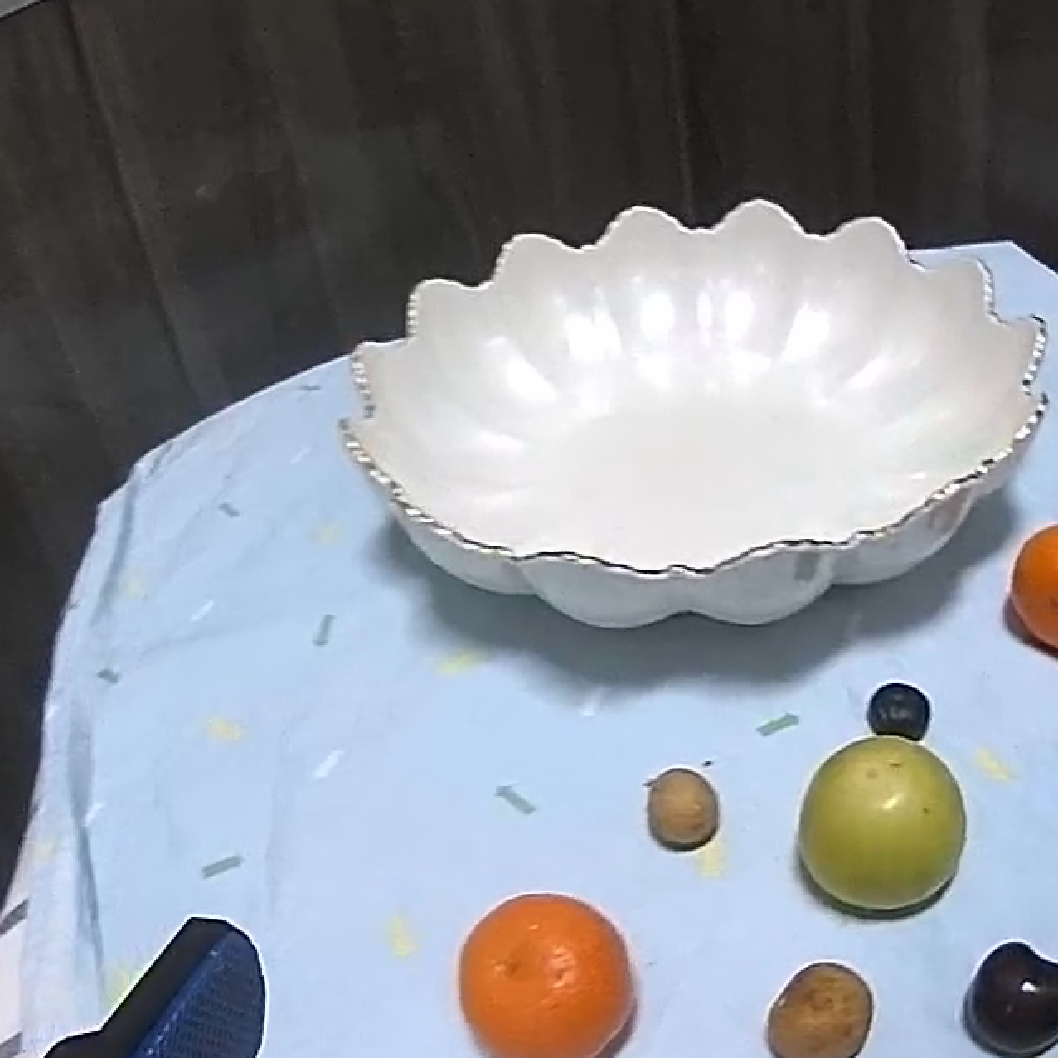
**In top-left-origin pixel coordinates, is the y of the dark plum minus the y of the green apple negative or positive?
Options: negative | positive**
positive

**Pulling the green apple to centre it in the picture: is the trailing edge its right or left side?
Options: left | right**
right

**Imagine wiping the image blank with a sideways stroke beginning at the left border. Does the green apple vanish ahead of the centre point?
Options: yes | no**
no

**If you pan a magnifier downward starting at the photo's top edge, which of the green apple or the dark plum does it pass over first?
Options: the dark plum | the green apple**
the green apple

